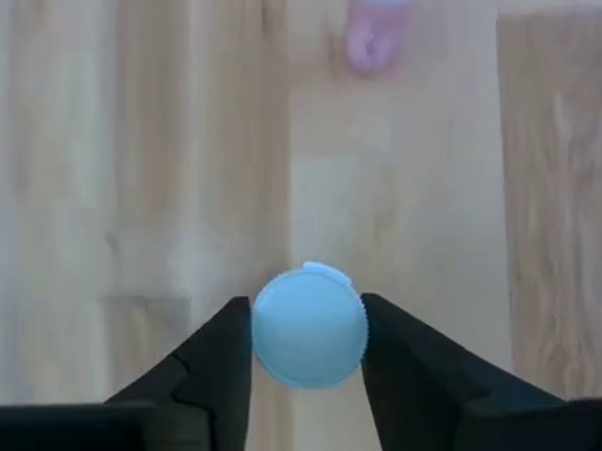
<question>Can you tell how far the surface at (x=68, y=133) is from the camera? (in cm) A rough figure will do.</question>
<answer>20 centimeters.</answer>
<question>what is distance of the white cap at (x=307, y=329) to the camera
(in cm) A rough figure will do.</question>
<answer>10 centimeters.</answer>
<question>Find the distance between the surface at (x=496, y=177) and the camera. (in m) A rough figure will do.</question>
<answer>0.19 meters.</answer>
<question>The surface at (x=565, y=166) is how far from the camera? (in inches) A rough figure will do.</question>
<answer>8 inches.</answer>
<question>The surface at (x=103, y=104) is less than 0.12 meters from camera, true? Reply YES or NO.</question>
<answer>NO.</answer>
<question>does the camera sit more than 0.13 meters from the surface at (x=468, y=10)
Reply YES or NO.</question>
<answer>YES.</answer>
